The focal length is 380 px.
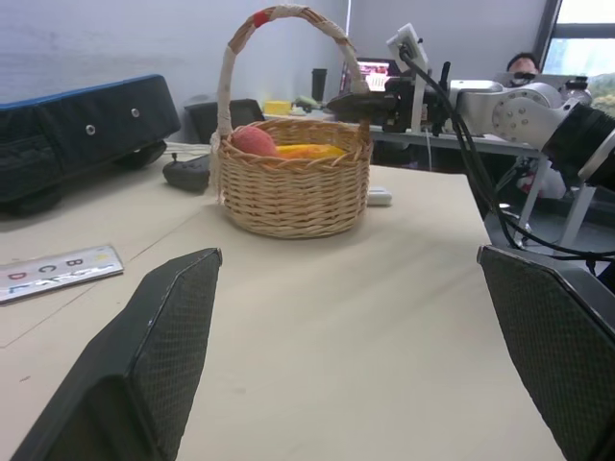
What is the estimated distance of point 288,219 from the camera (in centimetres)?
44.1

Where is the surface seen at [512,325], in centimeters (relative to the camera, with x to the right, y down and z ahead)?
(4.7, 2.1, 8.5)

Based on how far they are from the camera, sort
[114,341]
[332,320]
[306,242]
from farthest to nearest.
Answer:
[306,242], [332,320], [114,341]

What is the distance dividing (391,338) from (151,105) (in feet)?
1.898

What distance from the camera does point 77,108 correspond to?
1.783ft

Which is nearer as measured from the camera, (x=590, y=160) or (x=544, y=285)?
(x=544, y=285)

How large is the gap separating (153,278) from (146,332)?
0.053ft

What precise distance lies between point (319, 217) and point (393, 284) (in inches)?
4.46

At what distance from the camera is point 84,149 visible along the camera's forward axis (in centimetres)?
56.1

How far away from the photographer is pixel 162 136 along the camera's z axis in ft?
2.291

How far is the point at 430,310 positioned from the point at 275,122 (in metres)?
0.386

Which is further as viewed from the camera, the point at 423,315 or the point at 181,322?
the point at 423,315

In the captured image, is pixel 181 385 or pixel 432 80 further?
pixel 432 80

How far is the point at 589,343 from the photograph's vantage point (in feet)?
0.207

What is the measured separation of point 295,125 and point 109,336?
1.866 feet

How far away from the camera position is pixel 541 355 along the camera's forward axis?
7.5cm

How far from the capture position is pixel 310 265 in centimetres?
41.5

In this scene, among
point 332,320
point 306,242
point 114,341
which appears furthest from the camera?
point 306,242

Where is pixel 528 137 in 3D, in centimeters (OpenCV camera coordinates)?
(23.7, -10.1, 39.9)

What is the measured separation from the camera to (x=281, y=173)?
424mm

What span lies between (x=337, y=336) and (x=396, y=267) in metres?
0.141

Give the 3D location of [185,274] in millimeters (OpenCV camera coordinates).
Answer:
(-25, 9, 78)

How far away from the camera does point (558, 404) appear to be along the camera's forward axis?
0.070 meters
